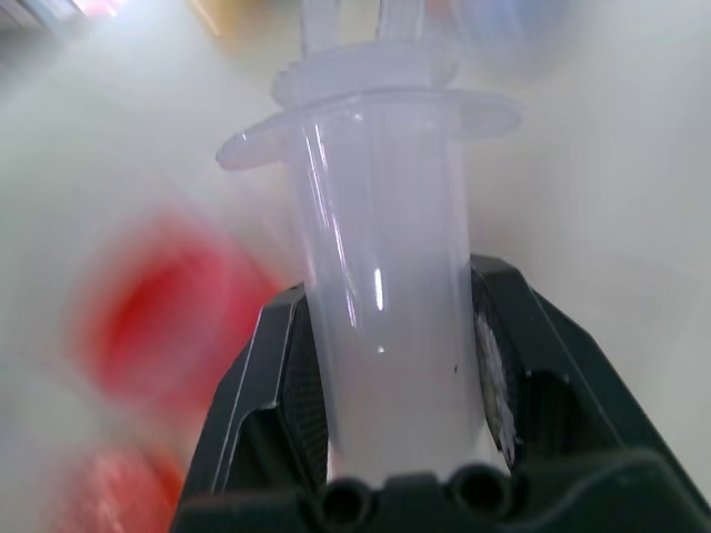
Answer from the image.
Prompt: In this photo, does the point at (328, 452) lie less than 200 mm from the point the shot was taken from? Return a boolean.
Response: true

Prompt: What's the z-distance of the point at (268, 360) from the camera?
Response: around 68 mm

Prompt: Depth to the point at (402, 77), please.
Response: around 77 mm

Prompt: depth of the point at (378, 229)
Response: around 77 mm

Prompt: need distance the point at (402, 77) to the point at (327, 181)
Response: around 23 mm

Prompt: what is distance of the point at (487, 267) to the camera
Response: around 82 mm

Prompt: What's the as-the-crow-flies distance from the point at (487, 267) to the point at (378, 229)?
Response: around 22 mm

